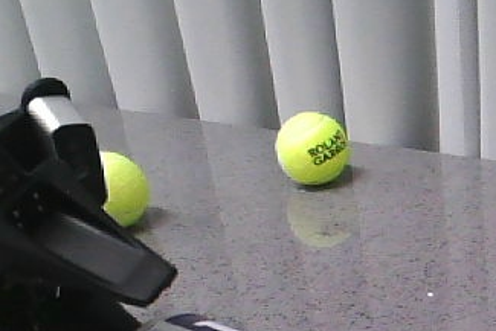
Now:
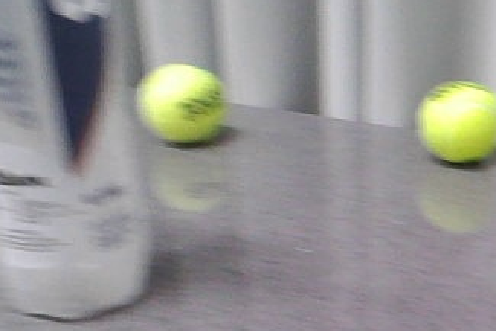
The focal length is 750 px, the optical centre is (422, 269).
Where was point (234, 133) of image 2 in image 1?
[358, 173]
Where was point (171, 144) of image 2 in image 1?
[302, 186]
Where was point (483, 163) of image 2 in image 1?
out of view
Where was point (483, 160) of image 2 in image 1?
out of view
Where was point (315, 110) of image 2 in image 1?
[430, 145]
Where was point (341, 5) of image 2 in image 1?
[457, 46]
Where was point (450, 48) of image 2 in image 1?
out of view
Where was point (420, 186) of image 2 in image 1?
out of view
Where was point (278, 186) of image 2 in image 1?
[400, 227]
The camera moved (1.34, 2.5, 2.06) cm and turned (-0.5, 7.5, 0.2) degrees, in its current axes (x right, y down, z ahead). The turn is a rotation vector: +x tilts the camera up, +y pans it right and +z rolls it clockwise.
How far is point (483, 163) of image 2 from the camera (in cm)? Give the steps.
Same point in image 1: out of view, so can't triangulate
Depth by eye: about 63.1 cm
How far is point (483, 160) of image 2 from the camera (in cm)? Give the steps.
Same point in image 1: out of view, so can't triangulate
Depth by eye: about 63.8 cm
